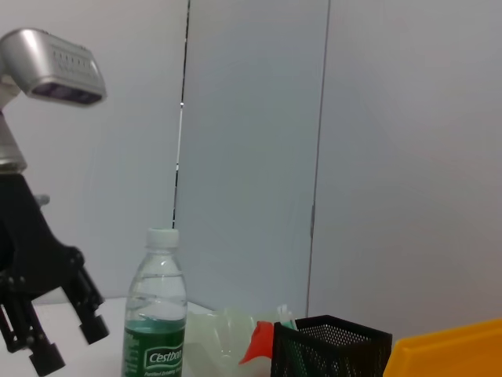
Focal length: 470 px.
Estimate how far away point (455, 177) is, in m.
0.553
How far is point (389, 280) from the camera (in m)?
0.610
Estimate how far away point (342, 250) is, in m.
0.669
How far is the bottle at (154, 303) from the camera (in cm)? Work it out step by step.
Actual size ≈ 5.7 cm
Edge pixels: (127, 301), (187, 306)
Size in pixels = √((187 - 127)² + (306 - 301)²) = 60 px
Distance from the camera = focal length · actual size / size in pixels = 470 · 5.7 / 60 = 44.6 cm
